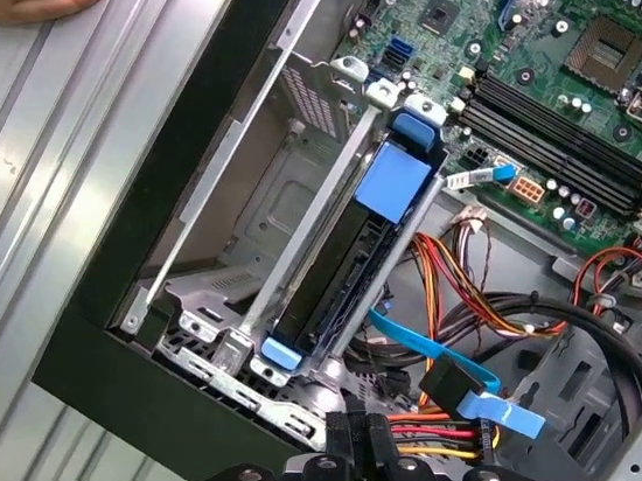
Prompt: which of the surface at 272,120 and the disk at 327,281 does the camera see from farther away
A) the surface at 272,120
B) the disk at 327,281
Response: A

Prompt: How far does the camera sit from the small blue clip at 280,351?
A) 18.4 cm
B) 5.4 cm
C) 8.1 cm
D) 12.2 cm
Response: A

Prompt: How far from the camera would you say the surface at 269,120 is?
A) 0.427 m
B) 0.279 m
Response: B

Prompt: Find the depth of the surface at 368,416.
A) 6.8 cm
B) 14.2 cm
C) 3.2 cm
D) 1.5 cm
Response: B

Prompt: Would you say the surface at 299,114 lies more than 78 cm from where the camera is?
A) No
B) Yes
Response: A

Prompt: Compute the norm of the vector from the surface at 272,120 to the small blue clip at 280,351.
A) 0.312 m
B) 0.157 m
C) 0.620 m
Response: B

